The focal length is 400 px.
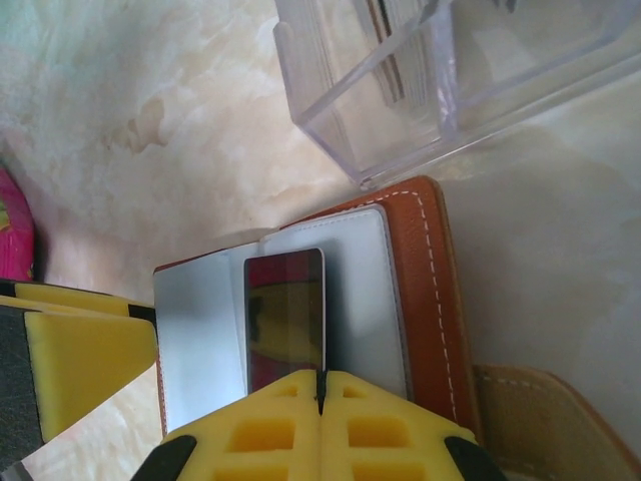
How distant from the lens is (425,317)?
0.082 metres

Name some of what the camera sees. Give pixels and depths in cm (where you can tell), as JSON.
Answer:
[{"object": "brown leather card holder", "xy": [426, 291], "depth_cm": 8.2}, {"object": "clear stand", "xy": [442, 81]}, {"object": "glossy black credit card", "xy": [284, 317], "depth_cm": 10.4}]

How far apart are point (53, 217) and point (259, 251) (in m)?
0.258

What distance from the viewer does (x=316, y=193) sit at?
133 mm

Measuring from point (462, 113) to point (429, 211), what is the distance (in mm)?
35

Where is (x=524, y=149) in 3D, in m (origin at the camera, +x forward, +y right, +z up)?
(0.092, 0.048, 0.022)

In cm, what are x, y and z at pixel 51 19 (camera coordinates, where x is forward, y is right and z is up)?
(30.2, -20.9, 17.5)

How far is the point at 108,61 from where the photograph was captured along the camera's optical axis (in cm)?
23.7

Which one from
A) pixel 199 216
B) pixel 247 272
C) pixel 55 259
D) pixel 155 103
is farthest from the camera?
pixel 55 259

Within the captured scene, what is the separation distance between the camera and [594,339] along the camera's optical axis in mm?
84

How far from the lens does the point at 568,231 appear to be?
0.087 m

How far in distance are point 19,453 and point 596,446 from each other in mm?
136

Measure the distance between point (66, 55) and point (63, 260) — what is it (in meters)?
0.148

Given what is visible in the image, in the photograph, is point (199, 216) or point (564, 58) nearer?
point (564, 58)

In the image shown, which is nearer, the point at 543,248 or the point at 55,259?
the point at 543,248

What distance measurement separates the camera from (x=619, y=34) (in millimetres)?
81

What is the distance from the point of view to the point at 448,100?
4.07 inches

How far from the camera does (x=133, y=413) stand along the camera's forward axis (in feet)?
0.713
